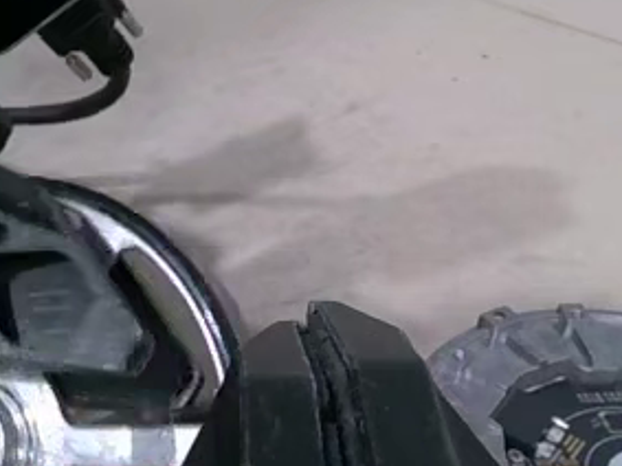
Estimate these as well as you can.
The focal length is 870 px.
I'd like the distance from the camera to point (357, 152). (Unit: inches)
11 in
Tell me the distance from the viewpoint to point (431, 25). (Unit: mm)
344 mm
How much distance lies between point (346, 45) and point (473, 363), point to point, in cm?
20 cm
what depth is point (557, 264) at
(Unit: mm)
224 mm
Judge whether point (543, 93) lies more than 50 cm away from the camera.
no
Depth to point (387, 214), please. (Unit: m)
0.25 m
